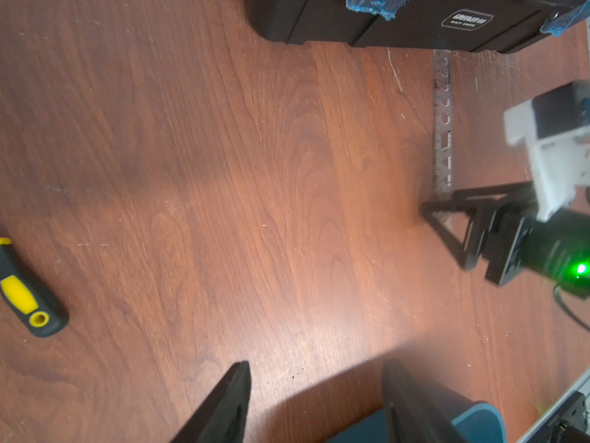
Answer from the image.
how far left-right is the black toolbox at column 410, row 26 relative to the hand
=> Estimate: 8.7 cm right.
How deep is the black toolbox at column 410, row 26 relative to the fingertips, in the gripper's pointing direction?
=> 22.6 cm or so.
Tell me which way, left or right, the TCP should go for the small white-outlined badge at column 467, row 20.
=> Right!
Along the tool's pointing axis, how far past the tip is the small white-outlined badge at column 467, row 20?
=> Around 23.6 cm to go.
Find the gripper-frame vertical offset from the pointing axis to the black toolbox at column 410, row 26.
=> Move the gripper 13.9 cm up.
